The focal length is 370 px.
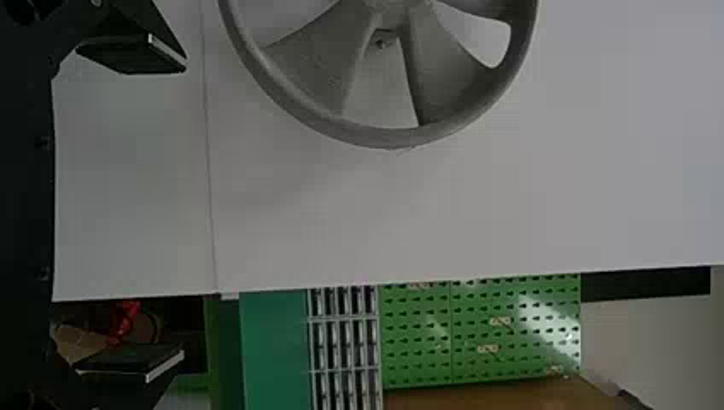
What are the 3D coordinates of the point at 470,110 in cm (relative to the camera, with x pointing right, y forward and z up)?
(9.6, 33.3, 8.9)

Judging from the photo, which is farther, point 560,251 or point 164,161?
point 560,251

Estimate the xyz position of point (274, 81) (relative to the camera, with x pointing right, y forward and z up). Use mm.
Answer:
(-71, 292, 101)

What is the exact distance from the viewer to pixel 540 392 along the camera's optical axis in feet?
4.174

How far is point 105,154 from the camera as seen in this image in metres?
0.408

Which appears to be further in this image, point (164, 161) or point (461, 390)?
point (461, 390)

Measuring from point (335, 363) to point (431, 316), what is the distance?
1.246ft

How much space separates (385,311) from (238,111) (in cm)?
102.8

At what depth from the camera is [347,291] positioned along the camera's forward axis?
114.4cm

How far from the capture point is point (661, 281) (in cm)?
141.9

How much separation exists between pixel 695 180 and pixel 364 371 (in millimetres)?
978

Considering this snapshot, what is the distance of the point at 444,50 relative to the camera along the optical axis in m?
0.344

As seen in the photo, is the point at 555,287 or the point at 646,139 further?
the point at 555,287

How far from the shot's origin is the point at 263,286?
42.2 cm

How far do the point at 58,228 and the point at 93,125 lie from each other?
0.121 meters

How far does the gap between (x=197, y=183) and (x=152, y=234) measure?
0.252 ft

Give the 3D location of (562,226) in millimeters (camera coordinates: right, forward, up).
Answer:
(238, 440, -21)

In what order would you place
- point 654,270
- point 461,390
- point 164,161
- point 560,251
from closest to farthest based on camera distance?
point 164,161 → point 560,251 → point 461,390 → point 654,270

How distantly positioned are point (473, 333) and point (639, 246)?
3.180 ft

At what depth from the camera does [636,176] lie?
441mm

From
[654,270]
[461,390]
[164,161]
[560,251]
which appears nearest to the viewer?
[164,161]

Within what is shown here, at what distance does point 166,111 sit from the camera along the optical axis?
1.342ft

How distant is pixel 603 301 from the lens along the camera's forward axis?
141.0 centimetres
